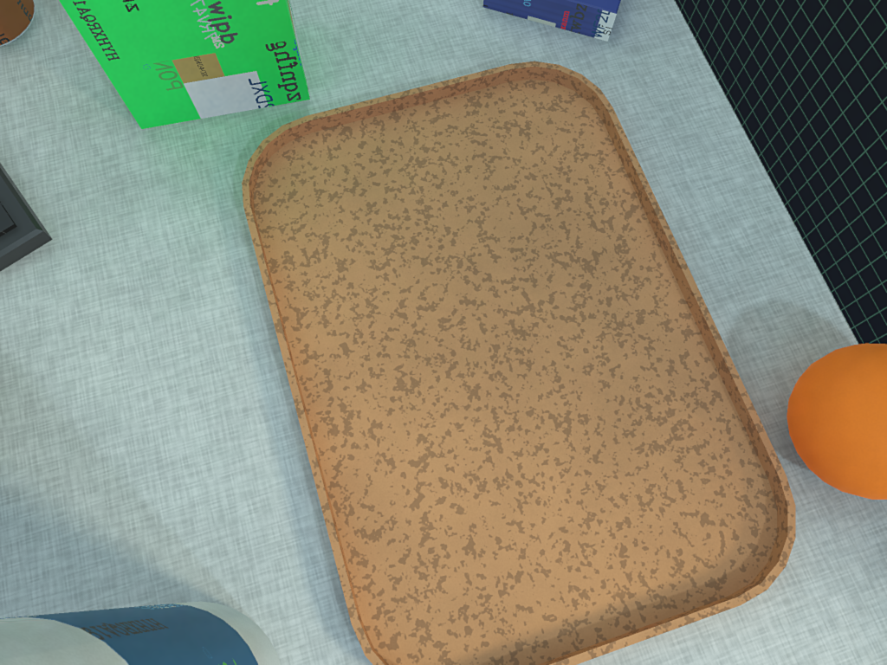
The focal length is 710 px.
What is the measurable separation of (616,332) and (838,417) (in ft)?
0.370

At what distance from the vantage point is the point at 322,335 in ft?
1.247

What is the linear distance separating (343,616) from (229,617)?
0.176 ft

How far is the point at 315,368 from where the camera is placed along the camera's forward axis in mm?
374

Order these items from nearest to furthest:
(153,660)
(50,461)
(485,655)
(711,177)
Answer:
(153,660) < (485,655) < (50,461) < (711,177)

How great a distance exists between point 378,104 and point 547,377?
18.7cm

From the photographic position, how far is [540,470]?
0.358 metres

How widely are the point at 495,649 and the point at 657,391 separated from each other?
0.497ft

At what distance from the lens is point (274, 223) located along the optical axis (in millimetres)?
401

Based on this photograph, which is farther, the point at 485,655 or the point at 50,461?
the point at 50,461

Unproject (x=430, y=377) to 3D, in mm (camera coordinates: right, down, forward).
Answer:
(-7, 23, 373)

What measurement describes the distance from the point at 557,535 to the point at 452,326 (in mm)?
119

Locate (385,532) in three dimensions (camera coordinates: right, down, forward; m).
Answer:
(-0.028, 0.097, 0.347)

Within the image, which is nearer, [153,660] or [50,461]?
[153,660]

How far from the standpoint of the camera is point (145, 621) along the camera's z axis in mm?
233

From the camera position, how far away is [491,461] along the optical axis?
359mm

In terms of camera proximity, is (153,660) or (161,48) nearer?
(153,660)

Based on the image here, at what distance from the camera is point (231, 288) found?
39.1 cm

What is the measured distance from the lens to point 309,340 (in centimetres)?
37.9

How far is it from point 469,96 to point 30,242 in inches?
10.30

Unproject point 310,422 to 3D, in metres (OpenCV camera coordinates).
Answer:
(-0.068, 0.046, 0.364)

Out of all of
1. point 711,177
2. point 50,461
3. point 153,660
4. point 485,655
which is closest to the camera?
point 153,660

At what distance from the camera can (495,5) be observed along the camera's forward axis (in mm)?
452
